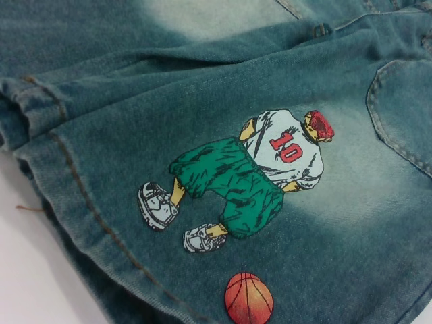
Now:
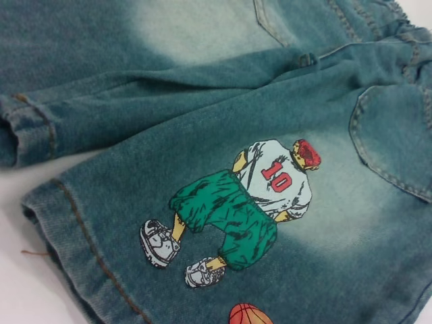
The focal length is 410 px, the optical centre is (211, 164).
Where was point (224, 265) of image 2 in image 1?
[225, 233]
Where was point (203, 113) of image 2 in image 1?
[209, 75]
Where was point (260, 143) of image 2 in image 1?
[271, 112]
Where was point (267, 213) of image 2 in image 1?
[275, 183]
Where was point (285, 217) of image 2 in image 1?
[294, 187]
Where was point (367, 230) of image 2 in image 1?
[381, 206]
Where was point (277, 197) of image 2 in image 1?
[286, 167]
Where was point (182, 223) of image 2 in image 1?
[182, 188]
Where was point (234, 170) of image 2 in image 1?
[241, 138]
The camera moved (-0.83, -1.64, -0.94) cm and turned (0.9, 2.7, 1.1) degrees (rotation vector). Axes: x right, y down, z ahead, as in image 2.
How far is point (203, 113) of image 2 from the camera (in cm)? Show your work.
In image 1: (209, 75)
Lens distortion: small
Corrected for the turn = (209, 75) rotated by (-0.9, -2.7, -1.1) degrees = (188, 82)
Parallax in y = 82 - 113 = -31 px
Pixels from centre = 82 - 164 = -82 px
Depth = (focal length × move down - pixels from centre × move ahead) / parallax = (410 × (-1.64) - (-82) × (-0.94)) / (-31) = (-672.4 - 77.08) / (-31) = -749.48 / (-31) = 24.2 cm
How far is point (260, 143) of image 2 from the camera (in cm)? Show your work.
In image 1: (271, 112)
Lens distortion: small
Corrected for the turn = (271, 112) rotated by (-0.9, -2.7, -1.1) degrees = (250, 118)
Parallax in y = 118 - 143 = -25 px
Pixels from centre = 118 - 164 = -46 px
Depth = (focal length × move down - pixels from centre × move ahead) / parallax = (410 × (-1.64) - (-46) × (-0.94)) / (-25) = (-672.4 - 43.24) / (-25) = -715.64 / (-25) = 28.6 cm
